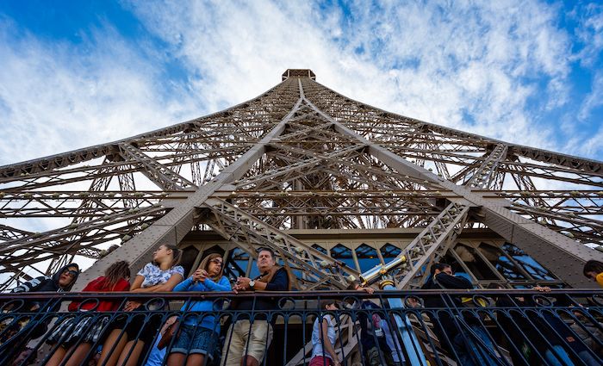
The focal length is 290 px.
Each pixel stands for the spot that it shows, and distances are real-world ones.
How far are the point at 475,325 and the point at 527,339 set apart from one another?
0.60 m

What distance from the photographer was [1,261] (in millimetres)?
4469

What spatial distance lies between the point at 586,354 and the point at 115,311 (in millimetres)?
4189

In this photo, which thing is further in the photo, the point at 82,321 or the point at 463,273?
the point at 463,273

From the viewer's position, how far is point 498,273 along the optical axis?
5.54 m

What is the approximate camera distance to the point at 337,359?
2.74m

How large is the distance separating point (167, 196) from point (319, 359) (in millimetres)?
4433

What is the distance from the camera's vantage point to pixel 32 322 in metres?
2.47

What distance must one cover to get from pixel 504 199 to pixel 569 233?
1539 mm

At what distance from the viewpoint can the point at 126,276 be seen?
319 cm

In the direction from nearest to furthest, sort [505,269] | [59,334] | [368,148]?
[59,334] → [505,269] → [368,148]

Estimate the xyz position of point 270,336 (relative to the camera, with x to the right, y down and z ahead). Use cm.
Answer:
(-31, 153, 291)

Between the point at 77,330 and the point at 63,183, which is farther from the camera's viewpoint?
the point at 63,183

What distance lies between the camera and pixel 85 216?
5703 millimetres

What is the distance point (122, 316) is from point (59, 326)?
23.6 inches

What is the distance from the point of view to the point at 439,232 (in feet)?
15.9

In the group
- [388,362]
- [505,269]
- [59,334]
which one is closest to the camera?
[59,334]

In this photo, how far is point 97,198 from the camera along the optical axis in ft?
20.4

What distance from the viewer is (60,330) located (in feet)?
8.16

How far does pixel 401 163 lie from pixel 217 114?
499 inches

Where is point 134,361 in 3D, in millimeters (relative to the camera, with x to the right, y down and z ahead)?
(-1370, 1465, 2393)

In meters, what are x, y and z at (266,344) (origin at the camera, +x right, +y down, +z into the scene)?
(-0.30, 1.41, 2.54)

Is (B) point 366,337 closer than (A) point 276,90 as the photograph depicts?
Yes
